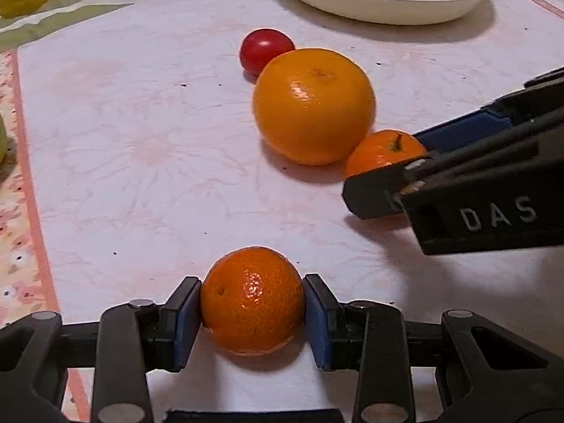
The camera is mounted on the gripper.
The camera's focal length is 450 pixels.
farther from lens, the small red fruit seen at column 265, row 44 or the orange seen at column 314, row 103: The small red fruit.
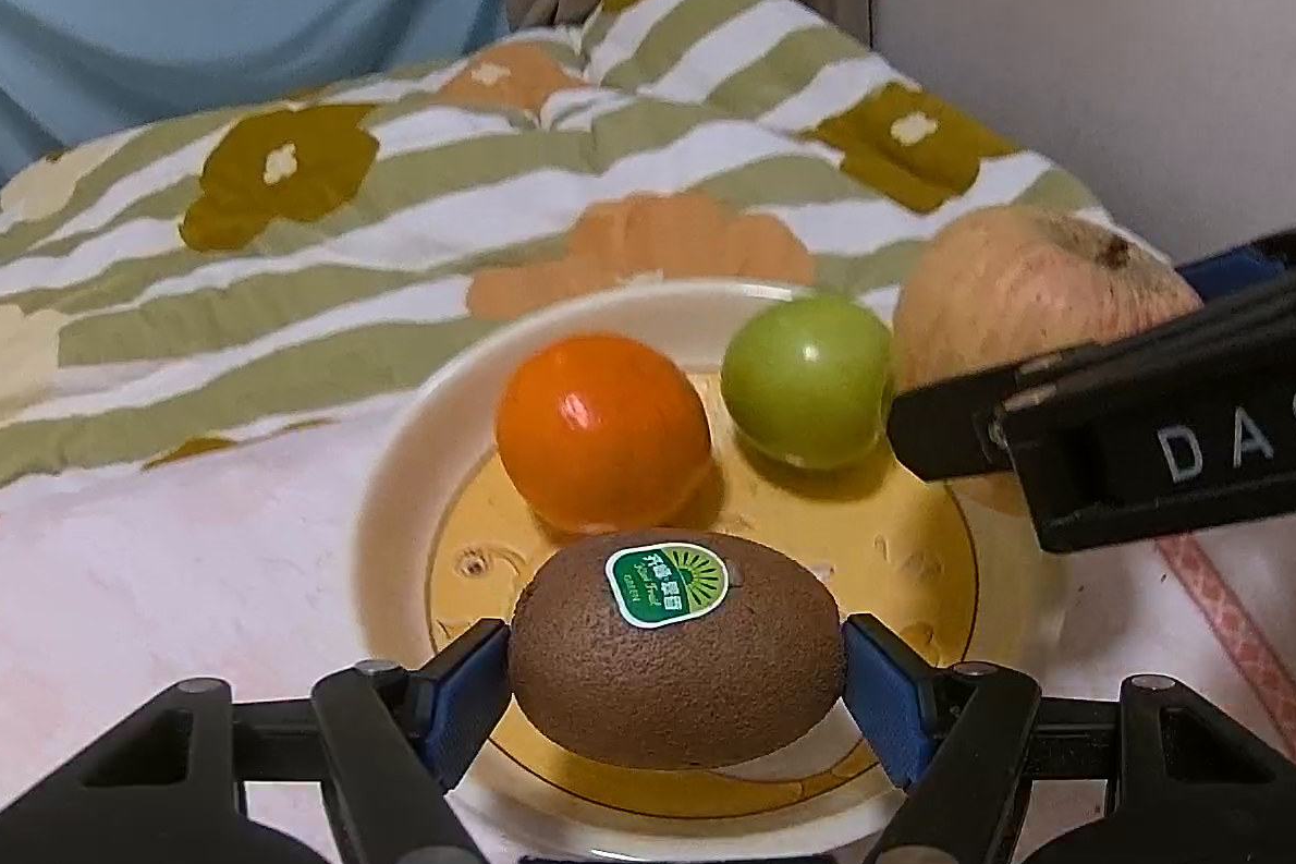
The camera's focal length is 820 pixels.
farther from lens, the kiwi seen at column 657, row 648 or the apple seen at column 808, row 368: The apple.
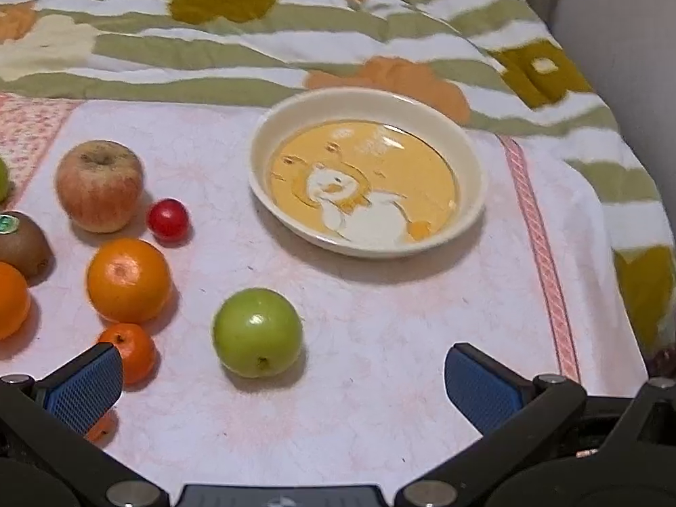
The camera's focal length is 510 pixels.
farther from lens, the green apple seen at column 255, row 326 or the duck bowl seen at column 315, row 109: The duck bowl.
